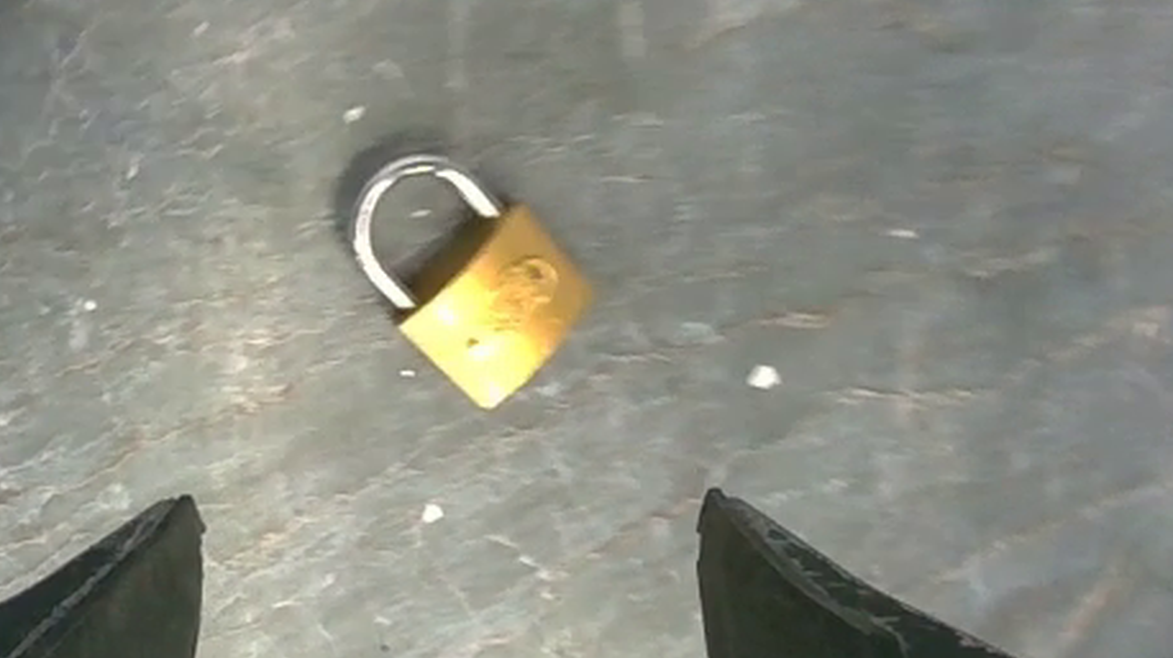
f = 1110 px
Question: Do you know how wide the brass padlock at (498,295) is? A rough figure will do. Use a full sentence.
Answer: A gripper closing on the brass padlock at (498,295) needs an opening of about 4 cm.

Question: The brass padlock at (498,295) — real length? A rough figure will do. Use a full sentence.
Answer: From one end to the other, the brass padlock at (498,295) is roughly 6 cm.

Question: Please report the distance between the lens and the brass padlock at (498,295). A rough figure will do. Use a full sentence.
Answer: From the lens, the brass padlock at (498,295) is about 24 cm away.

